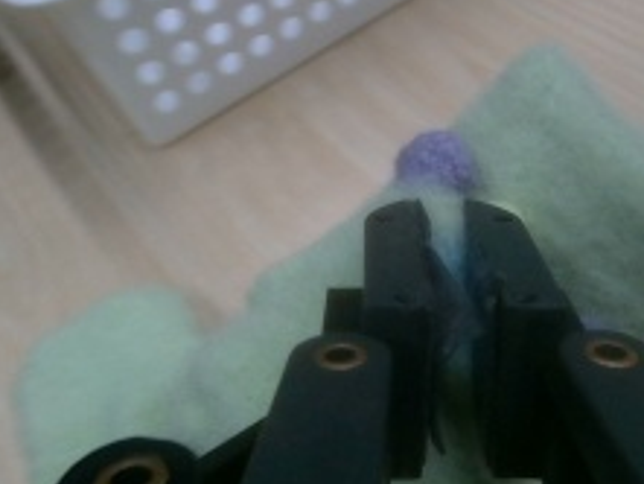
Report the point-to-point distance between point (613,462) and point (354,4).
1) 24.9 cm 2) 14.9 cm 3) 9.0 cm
1) 24.9 cm
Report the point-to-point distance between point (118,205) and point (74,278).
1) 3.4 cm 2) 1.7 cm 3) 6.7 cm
1) 3.4 cm
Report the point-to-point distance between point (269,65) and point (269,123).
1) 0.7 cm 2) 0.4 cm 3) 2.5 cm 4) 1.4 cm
3) 2.5 cm
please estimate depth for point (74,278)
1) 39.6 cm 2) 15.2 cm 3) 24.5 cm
3) 24.5 cm
